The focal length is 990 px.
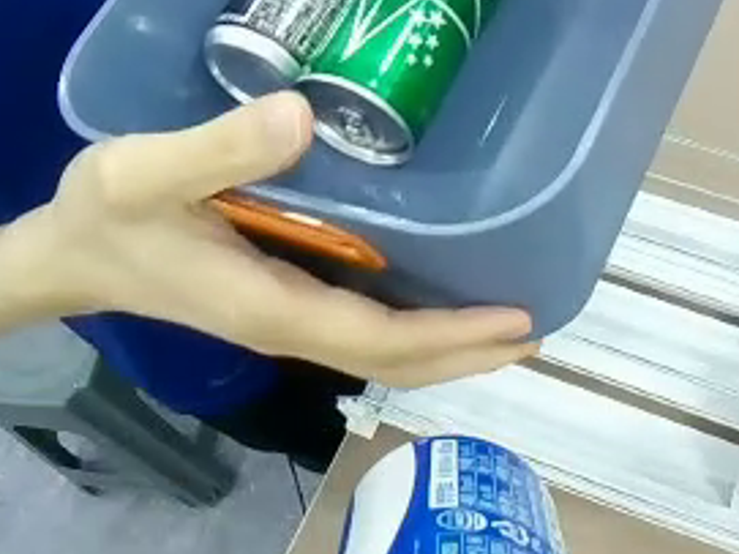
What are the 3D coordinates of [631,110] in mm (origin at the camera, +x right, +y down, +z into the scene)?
(85, -56, 312)

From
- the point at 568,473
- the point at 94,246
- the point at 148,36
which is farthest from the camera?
the point at 568,473

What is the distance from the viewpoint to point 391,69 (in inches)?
14.92

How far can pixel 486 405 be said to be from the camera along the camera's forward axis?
0.634m

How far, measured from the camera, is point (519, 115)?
40.4 cm

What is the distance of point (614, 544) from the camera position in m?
0.577

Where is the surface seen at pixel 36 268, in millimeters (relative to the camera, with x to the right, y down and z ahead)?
(-127, -5, 361)

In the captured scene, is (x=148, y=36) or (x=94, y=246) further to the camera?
(x=148, y=36)

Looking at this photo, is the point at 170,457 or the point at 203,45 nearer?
the point at 203,45

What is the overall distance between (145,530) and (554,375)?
3.971ft

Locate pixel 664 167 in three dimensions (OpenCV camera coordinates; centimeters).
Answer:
(20.8, -8.1, 67.6)

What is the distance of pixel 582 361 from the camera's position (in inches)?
24.74

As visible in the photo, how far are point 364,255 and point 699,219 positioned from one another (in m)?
0.390

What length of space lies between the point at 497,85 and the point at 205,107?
0.409ft

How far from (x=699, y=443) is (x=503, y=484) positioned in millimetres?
445

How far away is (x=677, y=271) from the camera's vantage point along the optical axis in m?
0.636

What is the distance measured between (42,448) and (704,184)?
49.61 inches

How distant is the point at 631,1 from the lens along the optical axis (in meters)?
0.411

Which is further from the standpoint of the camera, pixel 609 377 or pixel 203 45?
pixel 609 377

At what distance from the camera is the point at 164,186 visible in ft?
0.986

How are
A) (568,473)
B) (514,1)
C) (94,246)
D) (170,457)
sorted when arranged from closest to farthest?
1. (94,246)
2. (514,1)
3. (568,473)
4. (170,457)

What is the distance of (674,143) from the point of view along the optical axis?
681mm

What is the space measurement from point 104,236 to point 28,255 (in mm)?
52
